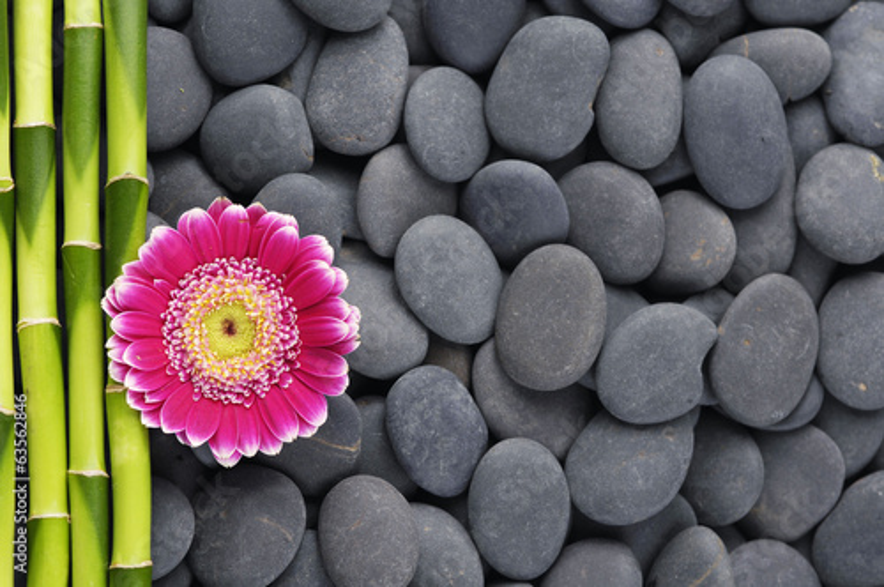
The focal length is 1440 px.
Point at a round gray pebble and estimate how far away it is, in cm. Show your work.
Pixel: (550, 319)
Endpoints: (536, 388), (564, 244)
Size in the image = √((564 - 536)² + (388 - 244)²) = 147 px
Real size ≈ 5.2 cm
Depth = focal length × real size / size in the image = 1440 × 5.2 / 147 = 50.9 cm
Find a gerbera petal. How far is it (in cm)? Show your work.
Pixel: (234, 232)
Endpoints: (234, 205), (236, 257)
Size in the image = √((236 - 234)² + (257 - 205)²) = 52 px
Real size ≈ 1.7 cm
Depth = focal length × real size / size in the image = 1440 × 1.7 / 52 = 47.1 cm
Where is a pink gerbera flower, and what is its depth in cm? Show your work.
Pixel: (230, 329)
Endpoints: (198, 209), (269, 453)
Size in the image = √((269 - 198)² + (453 - 209)²) = 254 px
Real size ≈ 8.4 cm
Depth = focal length × real size / size in the image = 1440 × 8.4 / 254 = 47.6 cm
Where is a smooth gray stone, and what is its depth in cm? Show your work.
Pixel: (764, 350)
Endpoints: (746, 425), (784, 276)
Size in the image = √((784 - 746)² + (425 - 276)²) = 154 px
Real size ≈ 5.6 cm
Depth = focal length × real size / size in the image = 1440 × 5.6 / 154 = 52.4 cm
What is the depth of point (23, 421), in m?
0.497
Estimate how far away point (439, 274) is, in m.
0.512
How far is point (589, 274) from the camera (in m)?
0.513
